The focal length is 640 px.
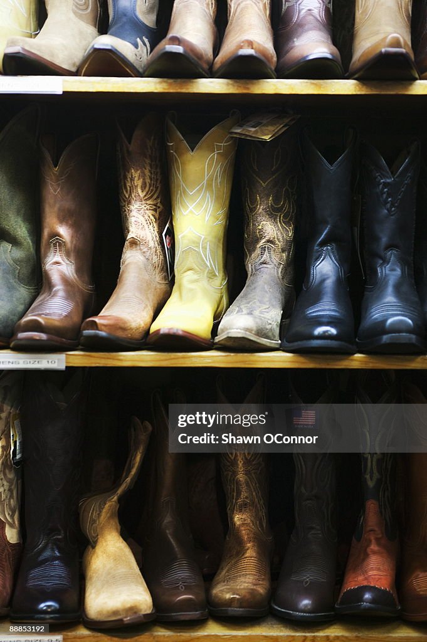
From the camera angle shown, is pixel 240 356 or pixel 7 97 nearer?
pixel 240 356

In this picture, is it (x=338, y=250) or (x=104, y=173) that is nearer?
(x=338, y=250)

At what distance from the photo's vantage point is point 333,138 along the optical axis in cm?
168

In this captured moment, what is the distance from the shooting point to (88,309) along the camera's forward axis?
4.79ft

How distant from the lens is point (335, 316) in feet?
4.20

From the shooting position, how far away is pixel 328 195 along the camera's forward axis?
1383 mm

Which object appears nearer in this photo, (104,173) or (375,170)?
(375,170)

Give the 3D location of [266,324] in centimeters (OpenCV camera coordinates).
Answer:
(11, 1, 129)

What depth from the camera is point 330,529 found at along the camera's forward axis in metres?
1.43

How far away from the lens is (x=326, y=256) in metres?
1.40

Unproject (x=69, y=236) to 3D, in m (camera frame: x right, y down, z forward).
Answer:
(-0.33, -0.19, 1.46)

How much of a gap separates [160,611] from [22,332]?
636mm

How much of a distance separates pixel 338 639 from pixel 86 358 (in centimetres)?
75

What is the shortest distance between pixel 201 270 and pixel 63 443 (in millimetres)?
489

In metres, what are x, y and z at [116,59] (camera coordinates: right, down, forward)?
(-0.19, -0.52, 1.27)

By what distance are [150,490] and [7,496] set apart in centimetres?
32

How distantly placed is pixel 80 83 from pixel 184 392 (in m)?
0.70

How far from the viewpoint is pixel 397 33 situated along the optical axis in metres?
1.29

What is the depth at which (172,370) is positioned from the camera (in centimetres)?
160

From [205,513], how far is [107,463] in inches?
10.6

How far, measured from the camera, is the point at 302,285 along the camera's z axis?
5.10ft
